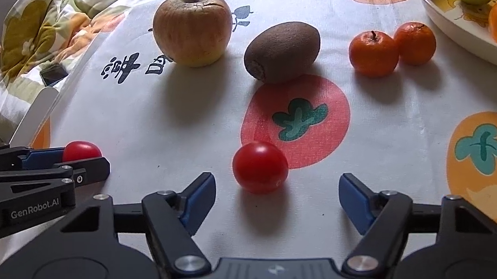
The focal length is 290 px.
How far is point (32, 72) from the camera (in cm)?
68.7
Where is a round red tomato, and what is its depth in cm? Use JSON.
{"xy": [259, 166], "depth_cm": 16.4}
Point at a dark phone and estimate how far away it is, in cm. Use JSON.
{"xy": [51, 74], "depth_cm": 68.8}
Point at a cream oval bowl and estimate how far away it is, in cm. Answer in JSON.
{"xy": [460, 26], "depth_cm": 19.6}
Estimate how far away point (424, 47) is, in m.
0.21
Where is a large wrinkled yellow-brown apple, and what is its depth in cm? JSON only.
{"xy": [191, 22], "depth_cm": 22.5}
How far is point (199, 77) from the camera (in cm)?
25.7
